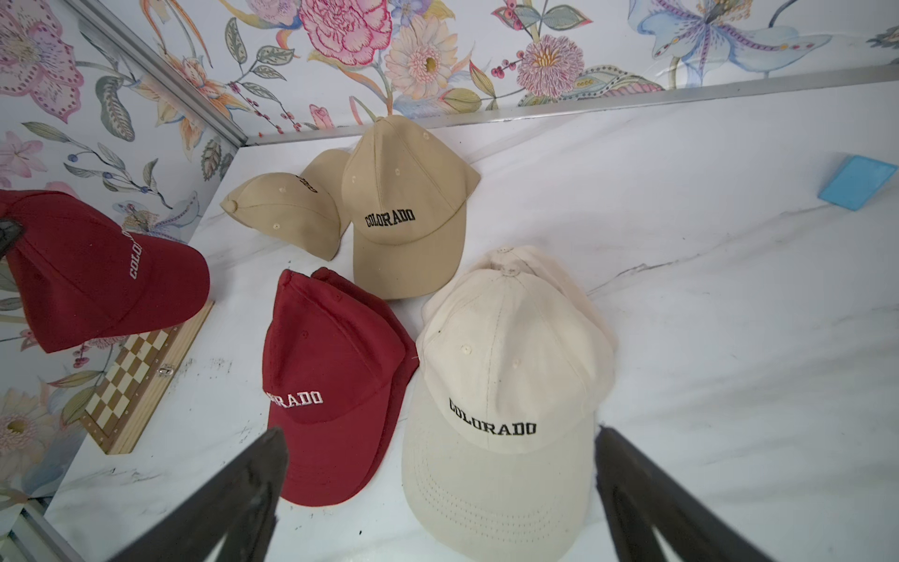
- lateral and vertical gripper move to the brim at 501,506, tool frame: right 5.2 cm, down 20.0 cm
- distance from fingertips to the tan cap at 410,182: 34.8 cm
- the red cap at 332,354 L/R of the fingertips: left
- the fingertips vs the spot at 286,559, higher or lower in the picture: higher
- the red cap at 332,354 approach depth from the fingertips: 18.4 cm
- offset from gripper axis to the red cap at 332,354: left 10.9 cm, down 12.4 cm
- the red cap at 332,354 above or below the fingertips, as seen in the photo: above
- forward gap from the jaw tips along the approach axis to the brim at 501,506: 9.3 cm
